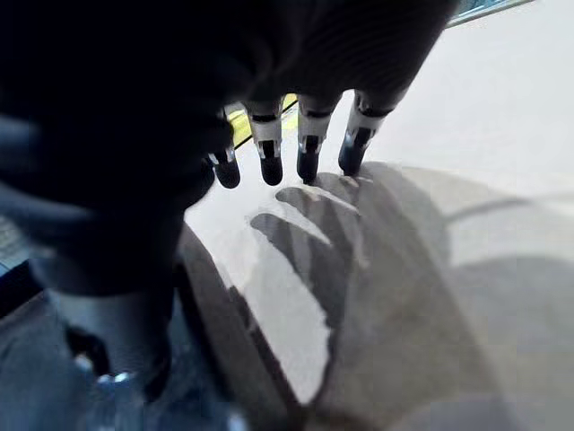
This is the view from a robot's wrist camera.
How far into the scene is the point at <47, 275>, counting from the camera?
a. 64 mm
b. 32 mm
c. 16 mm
a
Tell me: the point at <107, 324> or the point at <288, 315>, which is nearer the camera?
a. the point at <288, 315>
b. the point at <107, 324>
b
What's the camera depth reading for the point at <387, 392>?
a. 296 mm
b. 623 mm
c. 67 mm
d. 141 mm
c
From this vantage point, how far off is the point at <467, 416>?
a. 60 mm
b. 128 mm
a
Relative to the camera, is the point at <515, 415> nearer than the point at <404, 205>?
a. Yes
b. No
a
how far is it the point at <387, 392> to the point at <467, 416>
16 mm
